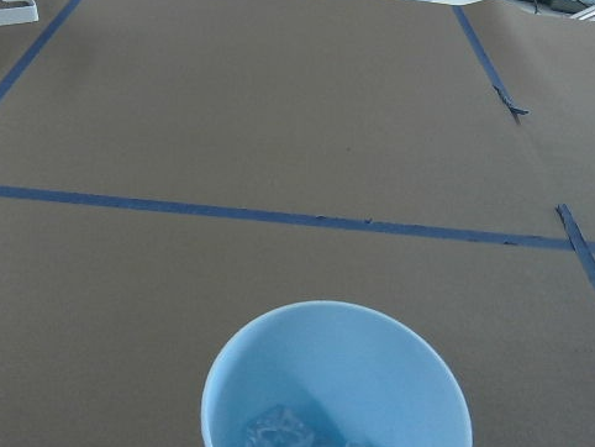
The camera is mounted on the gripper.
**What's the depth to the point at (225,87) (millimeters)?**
around 465 millimeters

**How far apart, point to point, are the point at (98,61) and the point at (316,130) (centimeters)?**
around 19.4 centimeters

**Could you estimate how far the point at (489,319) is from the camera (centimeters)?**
around 31.0 centimeters

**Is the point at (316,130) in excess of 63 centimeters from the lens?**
no

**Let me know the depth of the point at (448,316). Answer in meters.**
around 0.308 meters

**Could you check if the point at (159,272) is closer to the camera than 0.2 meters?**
no

